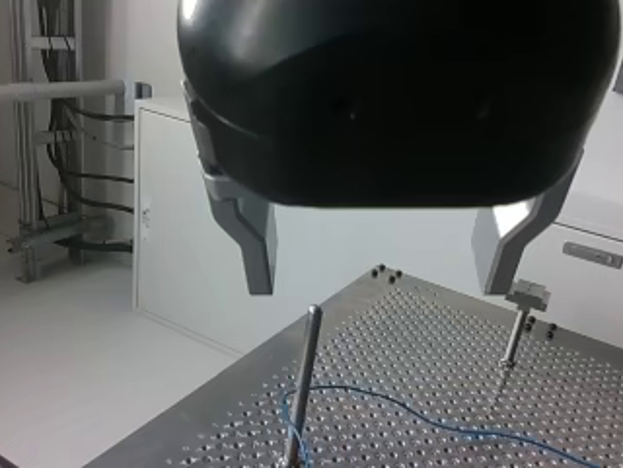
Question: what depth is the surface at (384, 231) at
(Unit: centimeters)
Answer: ~145.1 cm

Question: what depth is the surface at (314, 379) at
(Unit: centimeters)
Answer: ~64.1 cm

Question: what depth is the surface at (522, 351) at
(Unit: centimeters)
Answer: ~75.7 cm

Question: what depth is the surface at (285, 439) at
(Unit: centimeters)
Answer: ~54.3 cm

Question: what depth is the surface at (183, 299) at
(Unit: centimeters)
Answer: ~187.6 cm

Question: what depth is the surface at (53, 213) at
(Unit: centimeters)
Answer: ~222.2 cm

